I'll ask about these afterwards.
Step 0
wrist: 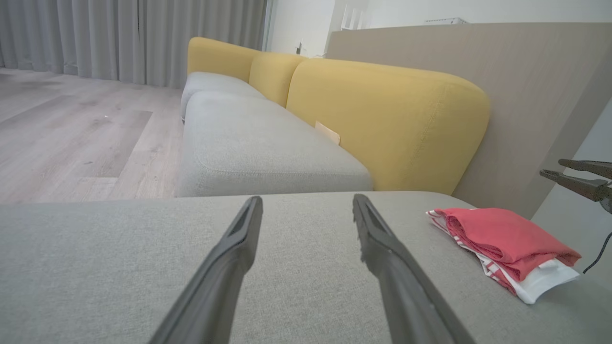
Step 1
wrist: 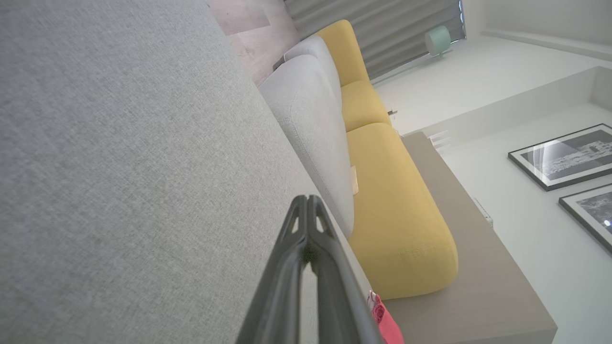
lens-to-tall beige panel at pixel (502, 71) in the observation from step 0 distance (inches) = 29.2
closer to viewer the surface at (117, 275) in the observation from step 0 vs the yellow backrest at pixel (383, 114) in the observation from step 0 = surface at (117, 275) in the observation from step 0
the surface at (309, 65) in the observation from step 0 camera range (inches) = 54.5
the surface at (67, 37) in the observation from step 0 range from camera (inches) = 97.9
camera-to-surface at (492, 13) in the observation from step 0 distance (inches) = 39.5
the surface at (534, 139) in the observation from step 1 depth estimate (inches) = 65.7
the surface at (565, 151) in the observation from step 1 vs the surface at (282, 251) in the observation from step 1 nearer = surface at (282, 251) in the observation from step 1
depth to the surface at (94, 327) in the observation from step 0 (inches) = 6.6
